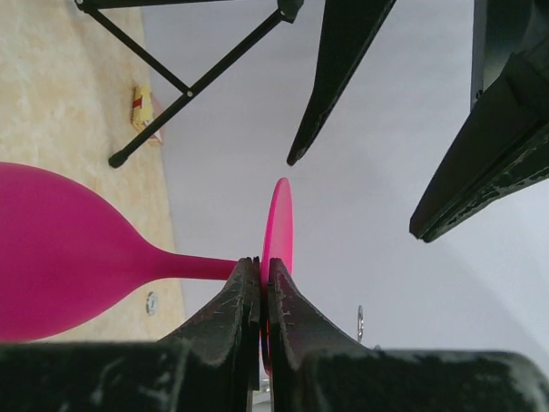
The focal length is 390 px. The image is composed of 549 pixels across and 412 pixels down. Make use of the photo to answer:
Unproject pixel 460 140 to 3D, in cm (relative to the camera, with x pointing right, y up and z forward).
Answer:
(6.5, 2.3, 13.7)

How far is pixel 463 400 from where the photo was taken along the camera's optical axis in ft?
0.100

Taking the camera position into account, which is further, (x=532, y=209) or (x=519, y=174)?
(x=532, y=209)

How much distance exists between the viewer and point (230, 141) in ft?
2.421

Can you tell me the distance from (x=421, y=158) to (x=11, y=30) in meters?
0.637

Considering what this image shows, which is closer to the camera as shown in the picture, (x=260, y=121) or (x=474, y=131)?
(x=474, y=131)

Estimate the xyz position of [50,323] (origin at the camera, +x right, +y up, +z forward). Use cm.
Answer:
(-8.5, -4.4, 14.7)

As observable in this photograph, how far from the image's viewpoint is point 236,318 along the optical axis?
0.281ft

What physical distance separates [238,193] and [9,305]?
639 millimetres

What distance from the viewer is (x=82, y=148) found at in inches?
18.98

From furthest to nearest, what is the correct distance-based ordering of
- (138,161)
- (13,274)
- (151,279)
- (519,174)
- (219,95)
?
1. (219,95)
2. (138,161)
3. (151,279)
4. (13,274)
5. (519,174)

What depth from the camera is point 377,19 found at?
0.103 metres

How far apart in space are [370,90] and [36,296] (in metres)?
0.651

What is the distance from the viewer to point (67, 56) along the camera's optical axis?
17.95 inches

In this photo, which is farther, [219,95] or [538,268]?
[538,268]

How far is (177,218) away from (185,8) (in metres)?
0.387

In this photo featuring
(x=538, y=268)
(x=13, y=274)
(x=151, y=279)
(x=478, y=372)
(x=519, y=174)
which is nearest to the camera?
(x=478, y=372)

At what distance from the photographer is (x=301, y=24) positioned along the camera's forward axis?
2.170 feet

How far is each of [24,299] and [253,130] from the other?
0.616 metres

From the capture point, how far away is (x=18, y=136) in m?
0.374

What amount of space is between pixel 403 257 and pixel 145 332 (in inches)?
20.10

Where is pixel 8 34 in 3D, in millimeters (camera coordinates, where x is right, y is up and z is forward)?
(-250, 162, 365)

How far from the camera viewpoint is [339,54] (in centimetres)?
11.1
